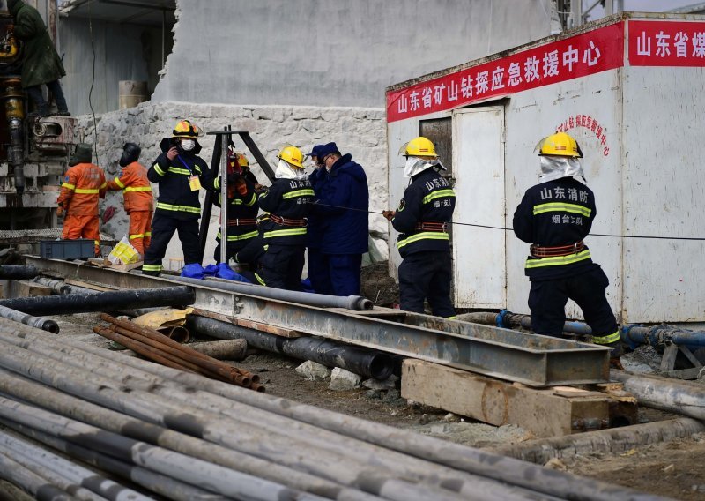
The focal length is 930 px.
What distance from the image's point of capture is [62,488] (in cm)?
406

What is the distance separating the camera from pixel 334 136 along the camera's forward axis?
1508 cm

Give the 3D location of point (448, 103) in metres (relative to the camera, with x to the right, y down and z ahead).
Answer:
(1.18, -1.80, 11.36)

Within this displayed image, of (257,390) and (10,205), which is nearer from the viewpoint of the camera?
(257,390)

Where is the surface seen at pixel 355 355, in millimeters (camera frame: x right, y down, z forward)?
(23, 769, 6754)

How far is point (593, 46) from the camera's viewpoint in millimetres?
8602

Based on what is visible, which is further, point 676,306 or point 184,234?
point 184,234

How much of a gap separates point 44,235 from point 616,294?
793 cm

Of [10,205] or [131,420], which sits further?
[10,205]

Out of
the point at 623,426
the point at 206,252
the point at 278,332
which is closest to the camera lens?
the point at 623,426

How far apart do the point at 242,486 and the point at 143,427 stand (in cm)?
87

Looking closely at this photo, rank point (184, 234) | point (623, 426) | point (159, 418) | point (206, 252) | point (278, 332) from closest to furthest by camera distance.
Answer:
point (159, 418) → point (623, 426) → point (278, 332) → point (184, 234) → point (206, 252)

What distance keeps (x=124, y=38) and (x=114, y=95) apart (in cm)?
115

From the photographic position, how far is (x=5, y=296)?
11609 millimetres

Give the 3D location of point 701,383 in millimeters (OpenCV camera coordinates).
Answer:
(2608, 992, 6922)

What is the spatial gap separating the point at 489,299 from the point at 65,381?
6213 millimetres

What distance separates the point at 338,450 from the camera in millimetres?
3744

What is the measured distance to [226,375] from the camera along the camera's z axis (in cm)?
610

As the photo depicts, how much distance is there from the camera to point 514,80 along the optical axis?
32.7 feet

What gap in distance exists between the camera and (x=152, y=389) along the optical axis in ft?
15.6

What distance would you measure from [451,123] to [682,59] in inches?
135

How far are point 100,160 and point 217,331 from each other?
8.54 m

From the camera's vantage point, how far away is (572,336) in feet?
28.6
